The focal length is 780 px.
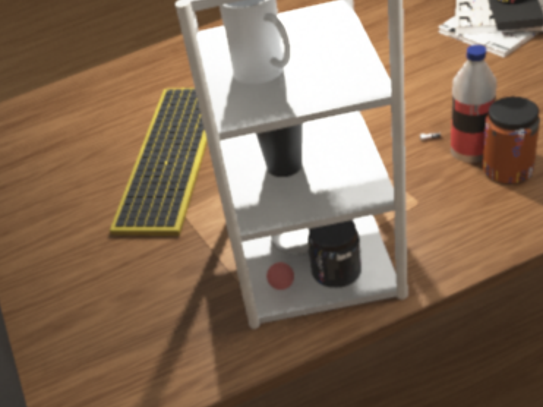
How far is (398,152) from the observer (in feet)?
3.29

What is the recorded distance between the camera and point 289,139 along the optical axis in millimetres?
1087

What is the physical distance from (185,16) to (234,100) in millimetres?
183

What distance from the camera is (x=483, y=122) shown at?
52.84 inches

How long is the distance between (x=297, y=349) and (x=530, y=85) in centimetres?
73.9

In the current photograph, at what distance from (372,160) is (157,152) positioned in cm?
52.0

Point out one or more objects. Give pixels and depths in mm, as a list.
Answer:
- bottle (472, 106): 1319 mm
- ball (280, 275): 1190 mm
- jar (511, 139): 1281 mm

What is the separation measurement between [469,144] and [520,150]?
3.99 inches

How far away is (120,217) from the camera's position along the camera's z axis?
4.544 feet

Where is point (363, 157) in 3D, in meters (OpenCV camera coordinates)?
(0.133, -0.067, 1.150)

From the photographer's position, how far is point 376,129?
150.2cm

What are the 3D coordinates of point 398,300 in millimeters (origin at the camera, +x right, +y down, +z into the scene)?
(190, 146, 1194)

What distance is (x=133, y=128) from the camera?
1611 mm

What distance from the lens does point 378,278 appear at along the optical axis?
121.2cm

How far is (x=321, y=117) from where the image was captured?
955 mm
